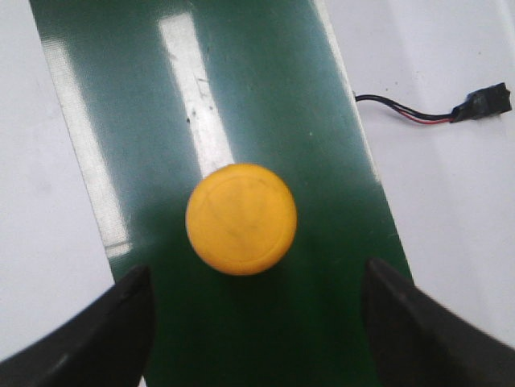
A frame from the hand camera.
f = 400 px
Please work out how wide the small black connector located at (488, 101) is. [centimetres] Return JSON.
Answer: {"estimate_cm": 1.9}
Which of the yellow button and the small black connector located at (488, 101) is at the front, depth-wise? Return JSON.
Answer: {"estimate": "yellow button"}
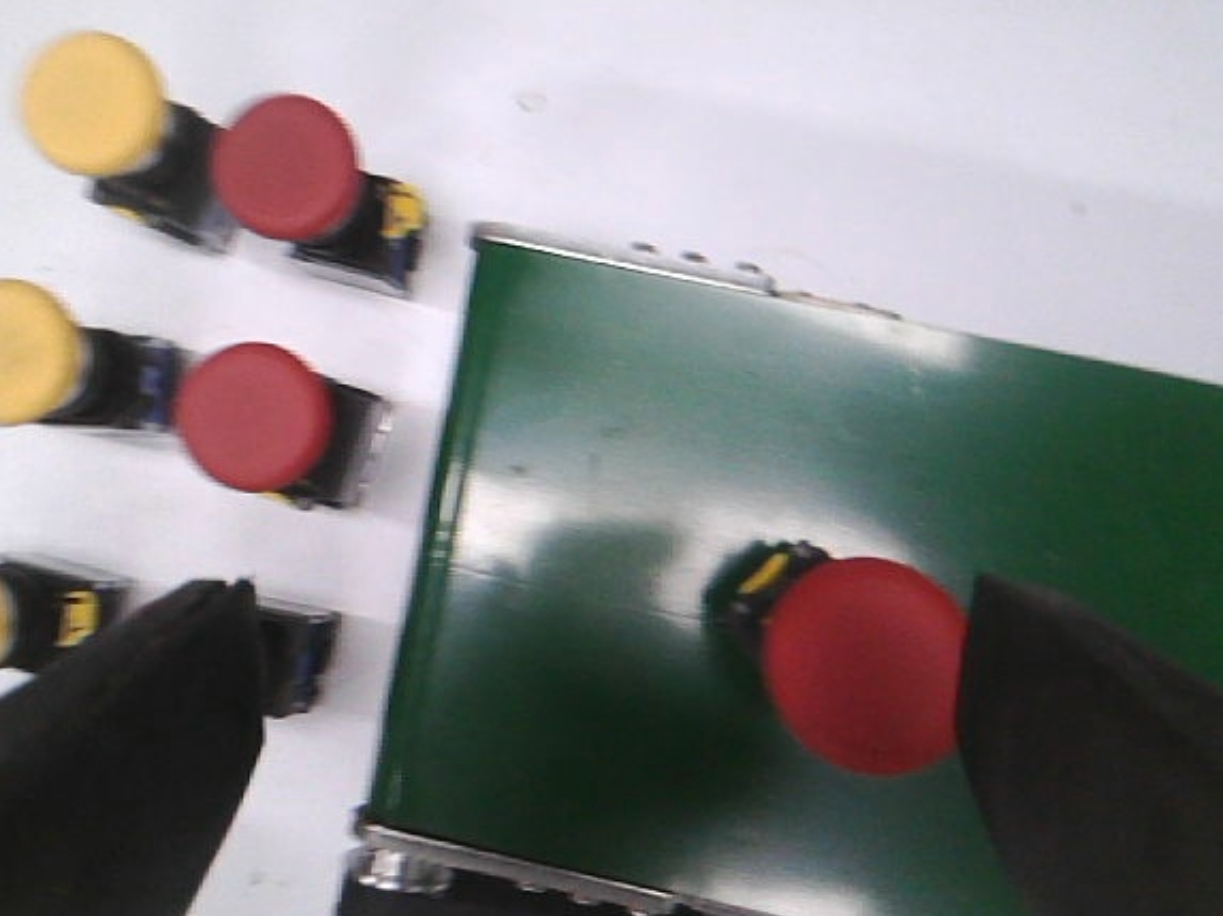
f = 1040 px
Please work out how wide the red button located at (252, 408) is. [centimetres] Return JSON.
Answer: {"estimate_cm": 3.7}
